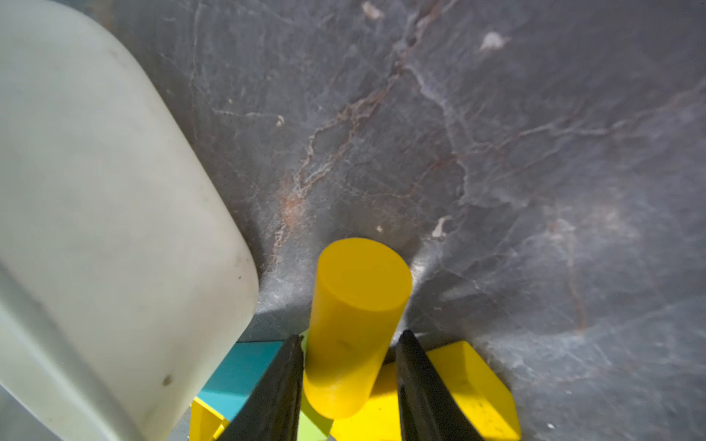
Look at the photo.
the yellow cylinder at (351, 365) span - 0.06 m.
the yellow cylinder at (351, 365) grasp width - 0.03 m.
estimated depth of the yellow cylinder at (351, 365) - 0.08 m.
